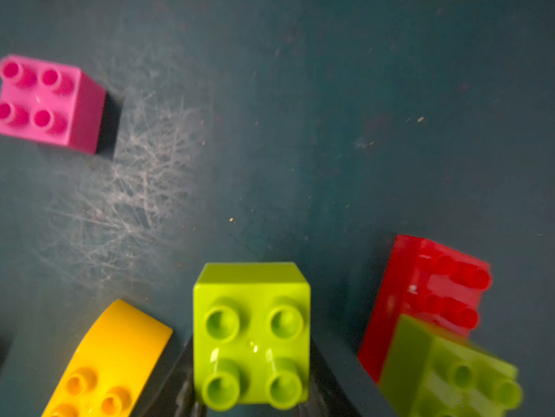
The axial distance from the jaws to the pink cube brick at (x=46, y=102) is 2 in.
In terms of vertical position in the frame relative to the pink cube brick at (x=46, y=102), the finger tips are further down.
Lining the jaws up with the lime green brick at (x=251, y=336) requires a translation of 0 in to the right and 1 in up.
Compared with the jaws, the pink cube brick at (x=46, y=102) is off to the left.
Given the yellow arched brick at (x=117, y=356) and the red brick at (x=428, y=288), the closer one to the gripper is the yellow arched brick.
